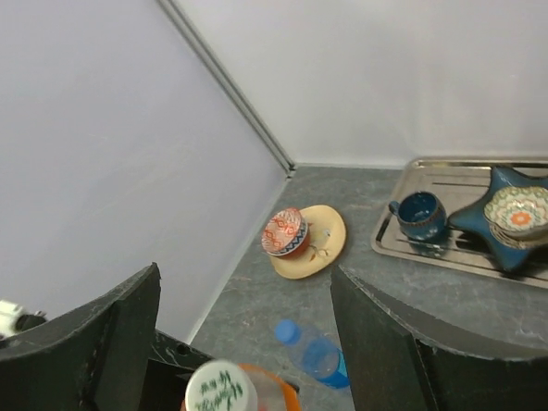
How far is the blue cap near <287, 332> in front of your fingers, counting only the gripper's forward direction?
approx. 12.6 cm
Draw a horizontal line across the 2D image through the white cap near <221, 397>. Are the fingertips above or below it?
above
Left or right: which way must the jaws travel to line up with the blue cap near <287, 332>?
right
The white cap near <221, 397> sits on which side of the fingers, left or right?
left
